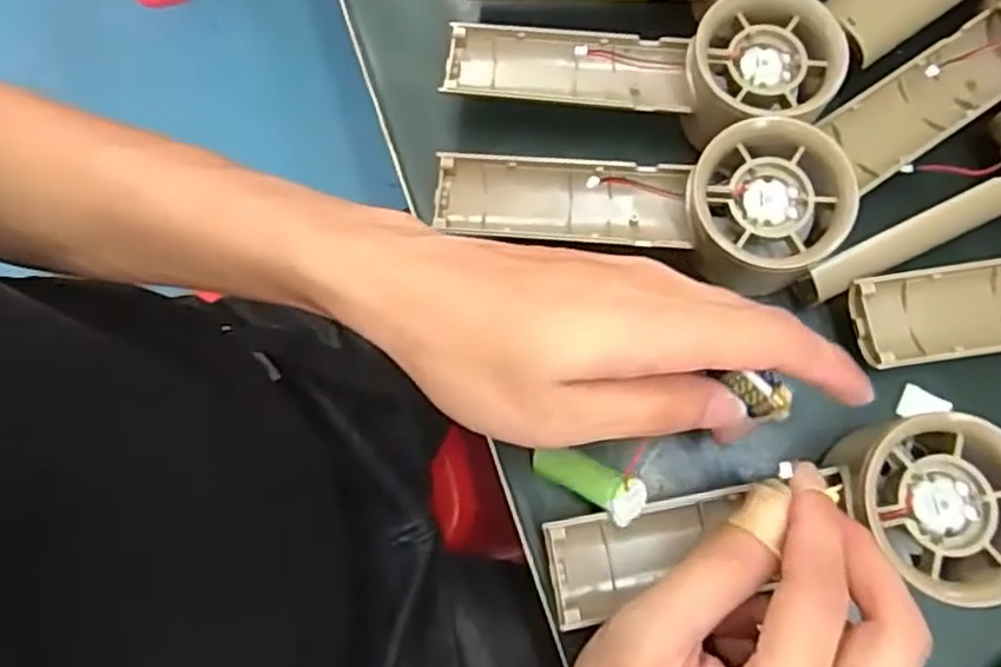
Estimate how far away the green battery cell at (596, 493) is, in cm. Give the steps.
Endpoints: (536, 450), (639, 515)
Physical size: about 4.4 cm
Size in the image = sqrt((639 - 536)^2 + (515 - 450)^2) = 122 px
Focal length: about 750 px
Depth = focal length * physical size / size in the image = 750 * 4.4 / 122 = 27.0 cm
